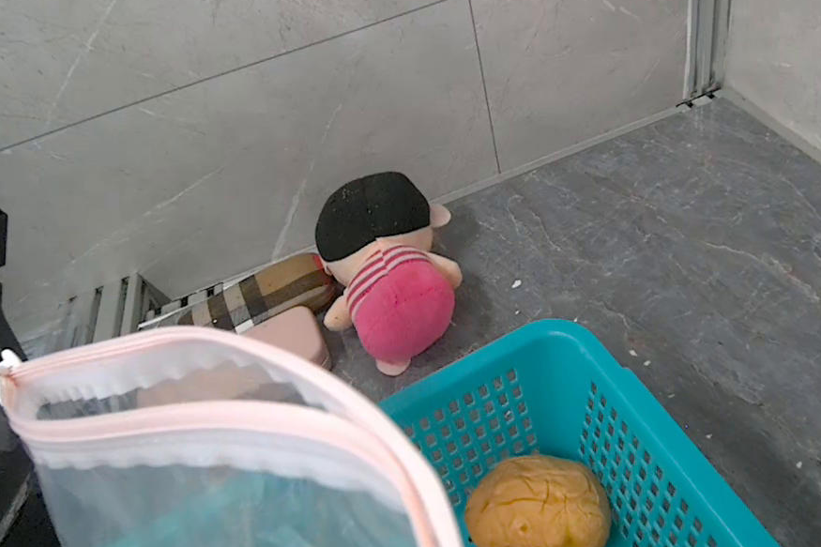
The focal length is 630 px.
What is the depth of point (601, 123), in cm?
80.1
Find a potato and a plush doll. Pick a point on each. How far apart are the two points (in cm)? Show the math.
Potato: pixel (538, 509), depth ≈ 37.5 cm
Plush doll: pixel (374, 227), depth ≈ 57.3 cm
Difference in the image plane ≈ 20.8 cm
Depth difference = 57.3 - 37.5 = 19.8 cm
Total distance = √(difference in the image plane² + depth difference²) = √(20.8² + 19.8²) = 28.7 cm
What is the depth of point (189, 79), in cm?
62.7
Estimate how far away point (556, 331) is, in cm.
40.2
